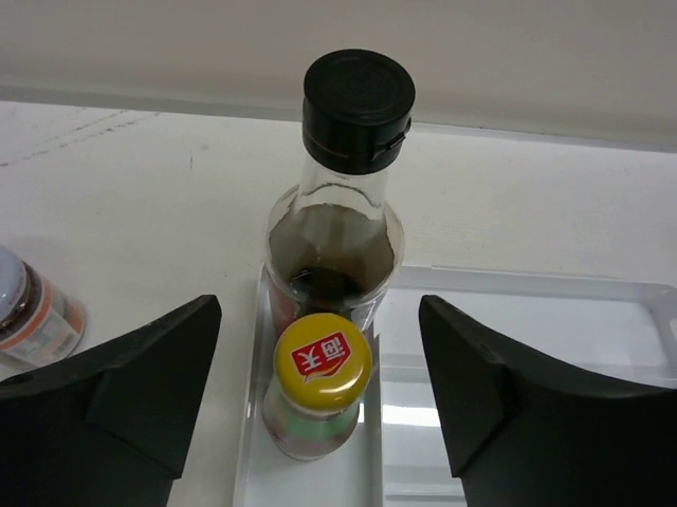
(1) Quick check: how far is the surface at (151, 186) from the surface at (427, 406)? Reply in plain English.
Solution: The vector from the surface at (151, 186) to the surface at (427, 406) has a length of 317 millimeters.
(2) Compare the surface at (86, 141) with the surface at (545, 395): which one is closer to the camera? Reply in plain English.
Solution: Of the surface at (86, 141) and the surface at (545, 395), the one in front from the camera's view is the surface at (545, 395).
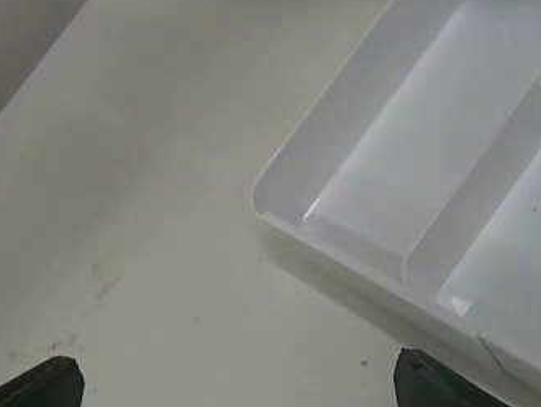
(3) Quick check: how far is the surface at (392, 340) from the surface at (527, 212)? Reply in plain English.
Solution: The vector from the surface at (392, 340) to the surface at (527, 212) has a length of 78 millimeters.
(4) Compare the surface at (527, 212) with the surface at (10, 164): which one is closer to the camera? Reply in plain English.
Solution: Of the surface at (527, 212) and the surface at (10, 164), the one in front from the camera's view is the surface at (527, 212).
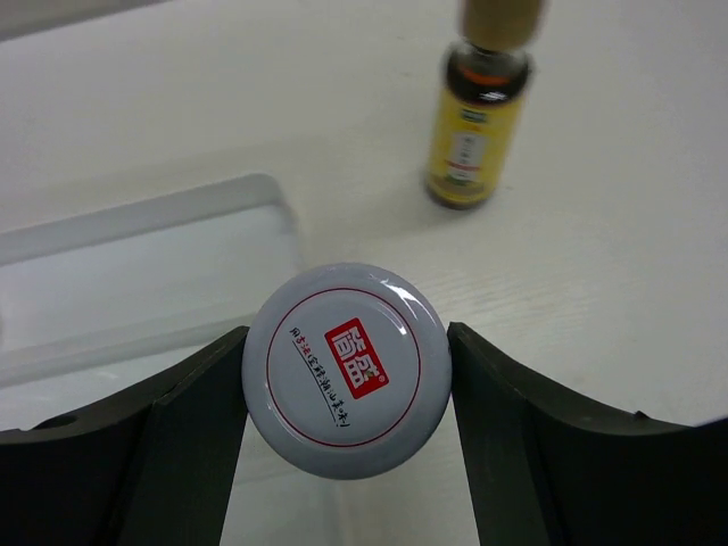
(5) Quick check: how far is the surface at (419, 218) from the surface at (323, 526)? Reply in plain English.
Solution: The vector from the surface at (419, 218) to the surface at (323, 526) has a length of 183 millimeters.
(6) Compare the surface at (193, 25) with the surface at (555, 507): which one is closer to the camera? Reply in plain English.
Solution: Of the surface at (193, 25) and the surface at (555, 507), the one in front from the camera's view is the surface at (555, 507).
